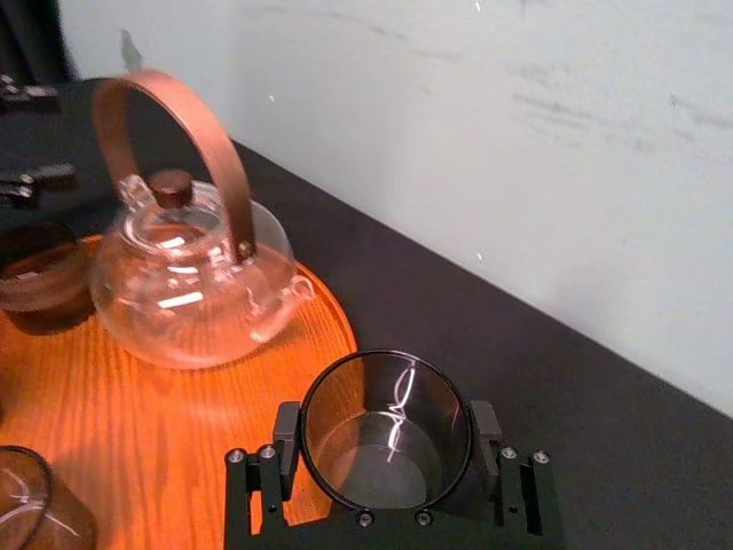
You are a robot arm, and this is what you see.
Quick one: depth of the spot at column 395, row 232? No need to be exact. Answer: approximately 47 cm
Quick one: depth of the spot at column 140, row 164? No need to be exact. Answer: approximately 55 cm
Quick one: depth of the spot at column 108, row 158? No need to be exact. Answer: approximately 31 cm
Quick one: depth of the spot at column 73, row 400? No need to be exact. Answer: approximately 30 cm
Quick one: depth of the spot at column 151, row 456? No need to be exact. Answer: approximately 28 cm
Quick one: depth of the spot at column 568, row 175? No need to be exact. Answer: approximately 32 cm
